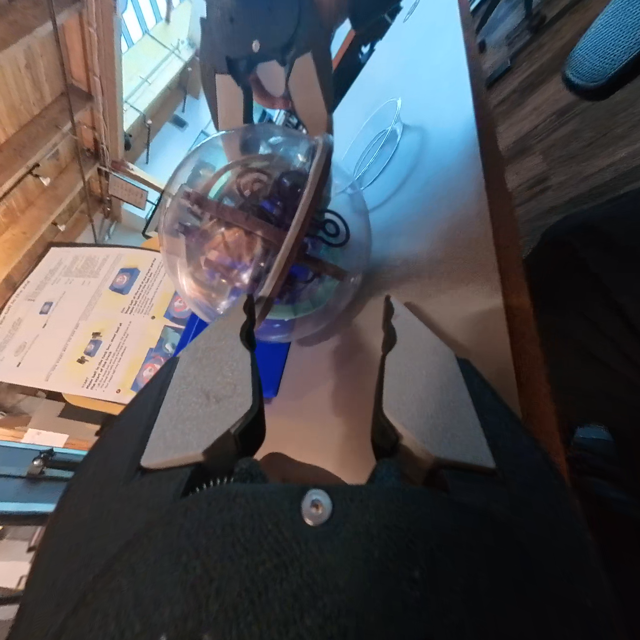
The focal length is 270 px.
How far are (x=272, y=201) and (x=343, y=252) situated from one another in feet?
0.163

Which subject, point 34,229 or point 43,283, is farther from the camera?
point 34,229

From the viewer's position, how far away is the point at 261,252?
138 mm

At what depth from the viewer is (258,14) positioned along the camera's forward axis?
0.634 feet

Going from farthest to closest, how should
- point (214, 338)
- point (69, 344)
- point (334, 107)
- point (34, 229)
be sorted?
point (34, 229) → point (334, 107) → point (69, 344) → point (214, 338)

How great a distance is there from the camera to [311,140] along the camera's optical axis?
0.163m

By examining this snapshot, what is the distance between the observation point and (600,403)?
8.44 inches

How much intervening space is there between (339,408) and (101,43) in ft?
18.927

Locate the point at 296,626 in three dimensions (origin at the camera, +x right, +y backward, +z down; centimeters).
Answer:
(-0.3, -3.8, 4.3)

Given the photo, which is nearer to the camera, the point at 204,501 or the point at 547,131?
the point at 204,501

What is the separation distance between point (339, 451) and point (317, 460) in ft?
0.085

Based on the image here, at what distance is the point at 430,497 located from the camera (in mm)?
51

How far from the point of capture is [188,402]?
7.4 cm

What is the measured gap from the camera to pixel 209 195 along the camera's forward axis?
5.67 inches

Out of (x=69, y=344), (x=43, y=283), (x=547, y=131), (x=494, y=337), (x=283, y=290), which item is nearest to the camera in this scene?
(x=494, y=337)

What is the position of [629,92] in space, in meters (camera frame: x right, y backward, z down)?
(0.957, -0.831, -0.704)

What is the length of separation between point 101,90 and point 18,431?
5023 mm

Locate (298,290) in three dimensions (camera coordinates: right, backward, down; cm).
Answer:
(-1.2, -15.3, -1.7)

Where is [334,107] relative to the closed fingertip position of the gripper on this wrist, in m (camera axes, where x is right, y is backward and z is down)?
(0.093, -1.522, -1.308)

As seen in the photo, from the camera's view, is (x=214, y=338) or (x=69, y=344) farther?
(x=69, y=344)

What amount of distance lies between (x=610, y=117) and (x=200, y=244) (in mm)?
1351

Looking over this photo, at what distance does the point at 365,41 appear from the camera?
4.692ft

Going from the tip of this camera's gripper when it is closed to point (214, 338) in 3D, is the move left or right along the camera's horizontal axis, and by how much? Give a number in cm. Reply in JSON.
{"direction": "left", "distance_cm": 3.8}

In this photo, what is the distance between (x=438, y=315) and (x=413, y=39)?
444 mm

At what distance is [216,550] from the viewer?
0.146 feet

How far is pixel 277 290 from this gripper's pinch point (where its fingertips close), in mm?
28

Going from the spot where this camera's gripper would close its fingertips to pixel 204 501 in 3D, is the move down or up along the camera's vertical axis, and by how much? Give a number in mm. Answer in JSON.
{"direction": "down", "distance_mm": 49}
